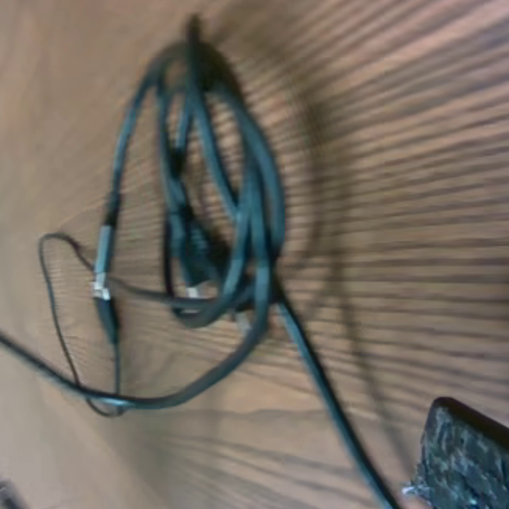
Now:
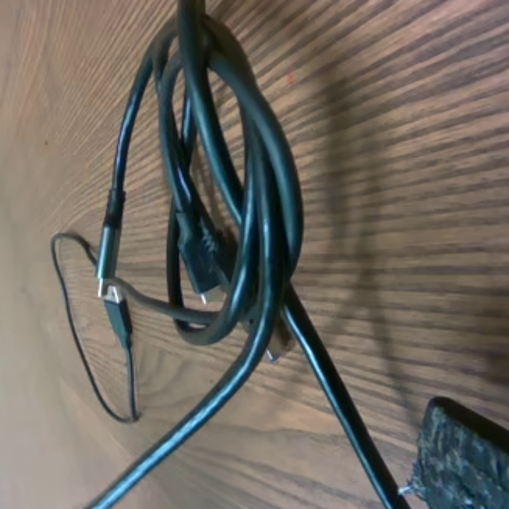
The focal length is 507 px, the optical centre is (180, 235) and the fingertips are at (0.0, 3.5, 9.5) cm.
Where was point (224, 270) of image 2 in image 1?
[216, 264]
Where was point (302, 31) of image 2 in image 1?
[286, 61]
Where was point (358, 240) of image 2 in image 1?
[331, 238]
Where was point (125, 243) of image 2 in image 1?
[118, 243]
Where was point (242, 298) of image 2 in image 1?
[233, 288]
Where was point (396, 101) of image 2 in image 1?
[362, 123]
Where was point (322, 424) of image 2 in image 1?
[299, 402]
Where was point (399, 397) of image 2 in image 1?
[363, 373]
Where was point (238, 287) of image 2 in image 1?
[229, 279]
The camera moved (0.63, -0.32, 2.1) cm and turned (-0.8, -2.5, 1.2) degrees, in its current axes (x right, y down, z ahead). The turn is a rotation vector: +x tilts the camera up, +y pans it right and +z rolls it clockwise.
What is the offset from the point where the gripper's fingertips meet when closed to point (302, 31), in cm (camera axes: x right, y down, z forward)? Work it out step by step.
In image 1: (286, 61)
Lens distortion: small
Without the rotation = (286, 61) rotated by (0.8, 2.5, -1.2) degrees = (306, 49)
Parallax in y = 49 - 31 = 18 px
Pixels from centre = 49 - 235 = -186 px
Depth = (focal length × move down - pixels from centre × move ahead) / parallax = (507 × (-0.32) - (-186) × 2.1) / 18 = (-162.24 - (-390.6)) / 18 = 228.36 / 18 = 12.7 cm
Right of the camera = (x - centre x) × depth / focal length = (302 - 180) × 12.7 / 507 = 3.1 cm
Down from the camera = (y - centre y) × depth / focal length = (31 - 235) × 12.7 / 507 = -5.1 cm
Offset = (right, down, depth) - fingertips = (3.1, -5.1, 12.7) - (0.0, 3.5, 9.5) = (3.1, -8.6, 3.2) cm
Between the fingers? no
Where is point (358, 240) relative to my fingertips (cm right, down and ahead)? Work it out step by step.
In image 1: (331, 238)
Lens distortion: small, but the shift is too small to rely on once the turn is undone
Estimated depth ≈ 12.7 cm
Right of the camera = (x - centre x) × depth / focal length = (358 - 180) × 12.7 / 507 = 4.5 cm
Down from the camera = (y - centre y) × depth / focal length = (240 - 235) × 12.7 / 507 = 0.1 cm
Offset = (right, down, depth) - fingertips = (4.5, 0.1, 12.7) - (0.0, 3.5, 9.5) = (4.5, -3.4, 3.2) cm
Between the fingers? no
